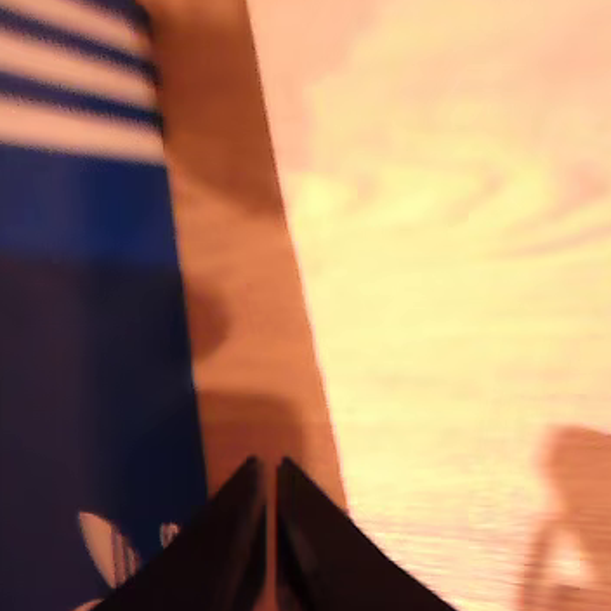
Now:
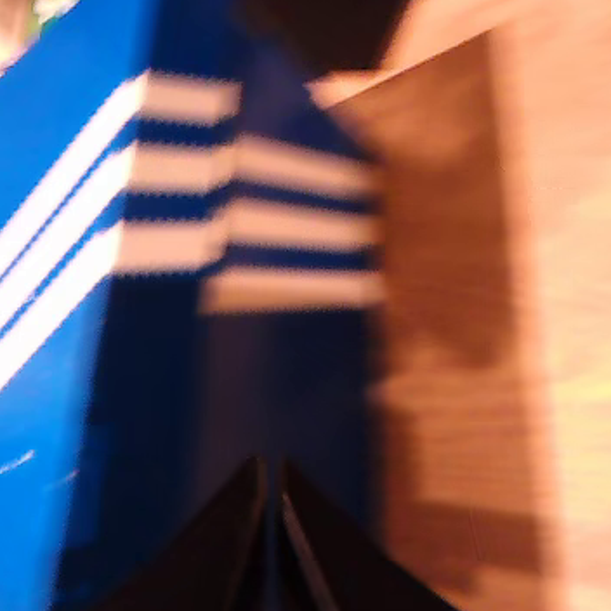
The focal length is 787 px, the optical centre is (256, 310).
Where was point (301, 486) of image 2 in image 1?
on the gripper
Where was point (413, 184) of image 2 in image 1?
[201, 40]
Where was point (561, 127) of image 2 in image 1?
out of view
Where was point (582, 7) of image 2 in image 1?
out of view
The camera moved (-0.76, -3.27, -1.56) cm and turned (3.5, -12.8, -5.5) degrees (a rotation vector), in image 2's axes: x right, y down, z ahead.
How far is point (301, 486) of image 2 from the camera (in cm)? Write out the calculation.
In image 1: it moves with the camera, so can't triangulate
Estimated depth ≈ 11.7 cm
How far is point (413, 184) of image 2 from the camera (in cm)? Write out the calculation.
In image 1: (201, 40)
Lens distortion: small
With the camera's turn undone = (201, 40) rotated by (-3.5, 12.8, 5.5) degrees = (401, 94)
Disparity in y = 94 − 184 = -90 px
Pixels from centre = 94 − 310 = -216 px
Depth = (focal length × move down − pixels from centre × move ahead) / disparity = (787 × (-3.27) − (-216) × (-1.56)) / (-90) = (-2573.49 − 336.96) / (-90) = -2910.45 / (-90) = 32.3 cm
